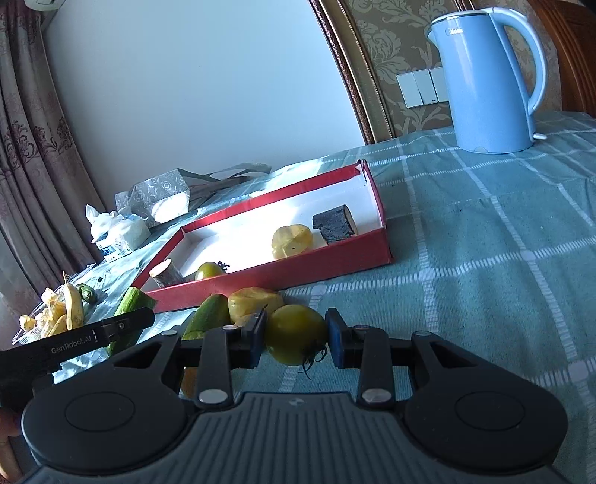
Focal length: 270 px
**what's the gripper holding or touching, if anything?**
A greenish tomato

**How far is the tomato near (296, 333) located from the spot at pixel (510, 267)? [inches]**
6.5 inches

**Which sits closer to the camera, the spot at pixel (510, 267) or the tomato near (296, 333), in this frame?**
the tomato near (296, 333)

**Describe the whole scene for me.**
A black gripper is over a surface covered with a teal checked cloth, with a greenish tomato between its fingers. Beyond it are a red-rimmed box with a white interior holding a few items, some vegetables and a blue electric kettle. A patterned curtain hangs on the left, and a gold-framed panel and wall switches are in the background.

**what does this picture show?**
A black gripper with a green tomato between its fingers, above a teal checked cloth with a red-and-white box, assorted produce and a blue kettle.

